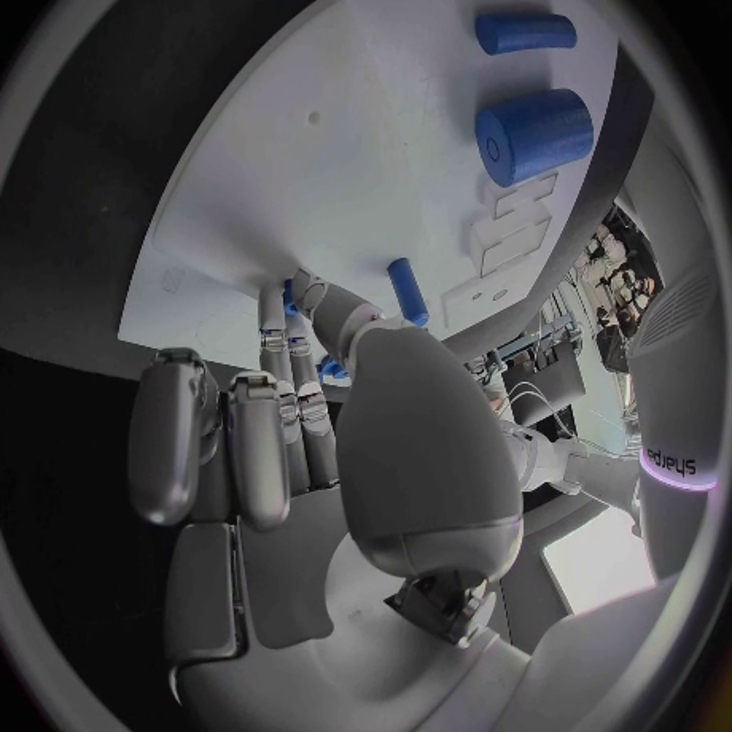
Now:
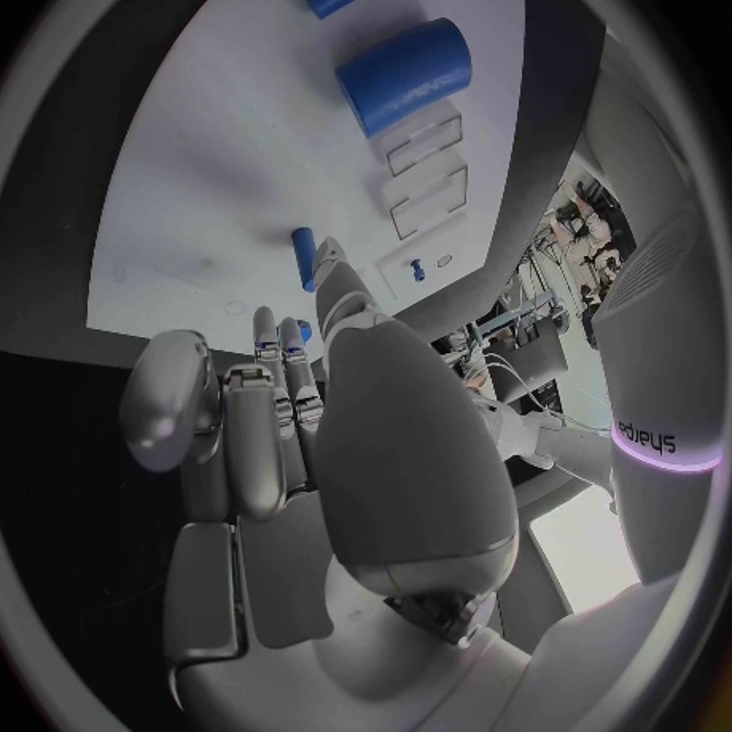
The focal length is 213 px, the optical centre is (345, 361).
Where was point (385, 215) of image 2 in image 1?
[468, 252]
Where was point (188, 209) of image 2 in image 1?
[283, 214]
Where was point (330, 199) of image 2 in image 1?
[428, 231]
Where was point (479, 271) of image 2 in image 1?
[520, 302]
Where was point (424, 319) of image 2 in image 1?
[461, 345]
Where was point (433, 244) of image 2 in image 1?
[496, 279]
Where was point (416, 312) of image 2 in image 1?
[457, 339]
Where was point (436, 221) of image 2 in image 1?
[503, 259]
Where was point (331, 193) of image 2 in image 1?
[432, 225]
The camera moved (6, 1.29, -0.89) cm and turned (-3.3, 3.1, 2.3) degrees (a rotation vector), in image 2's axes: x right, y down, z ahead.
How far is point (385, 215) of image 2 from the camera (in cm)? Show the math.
Same point in image 1: (468, 252)
Lens distortion: too large to triangulate
Depth ≈ 17.1 cm
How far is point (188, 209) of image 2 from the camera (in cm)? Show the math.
Same point in image 1: (283, 214)
Lens distortion: too large to triangulate
Depth ≈ 10.1 cm
